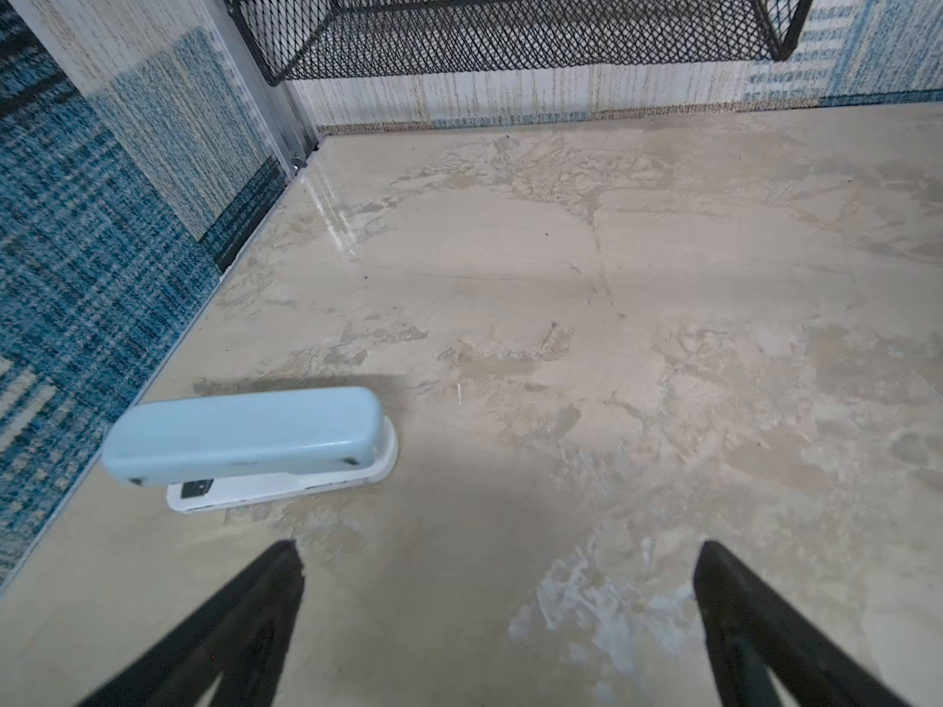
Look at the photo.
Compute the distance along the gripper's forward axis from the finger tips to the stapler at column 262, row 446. 2.5 inches.
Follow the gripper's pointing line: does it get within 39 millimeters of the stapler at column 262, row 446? No.
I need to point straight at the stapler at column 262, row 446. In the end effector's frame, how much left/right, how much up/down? 3.7 inches left; 0.9 inches down.
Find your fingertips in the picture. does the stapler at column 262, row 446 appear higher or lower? Higher.
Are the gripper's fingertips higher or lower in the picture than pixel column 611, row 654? Higher.
